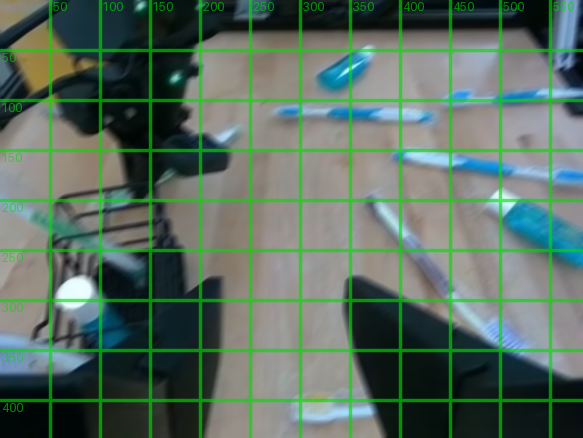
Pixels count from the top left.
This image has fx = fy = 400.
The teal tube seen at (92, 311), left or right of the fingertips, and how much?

104 millimetres left

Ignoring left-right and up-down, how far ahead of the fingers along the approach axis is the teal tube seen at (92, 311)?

110 millimetres

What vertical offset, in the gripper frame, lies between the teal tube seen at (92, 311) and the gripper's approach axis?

78 millimetres down

